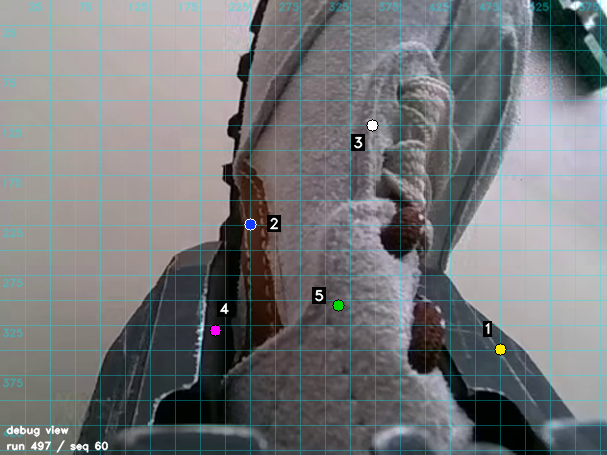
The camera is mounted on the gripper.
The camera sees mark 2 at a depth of 0.075 meters.
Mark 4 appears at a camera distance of 0.068 meters.
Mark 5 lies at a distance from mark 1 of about 0.026 meters.
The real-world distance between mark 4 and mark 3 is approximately 0.034 meters.
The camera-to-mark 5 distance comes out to 0.059 meters.
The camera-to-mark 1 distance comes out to 0.071 meters.
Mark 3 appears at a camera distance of 0.070 meters.
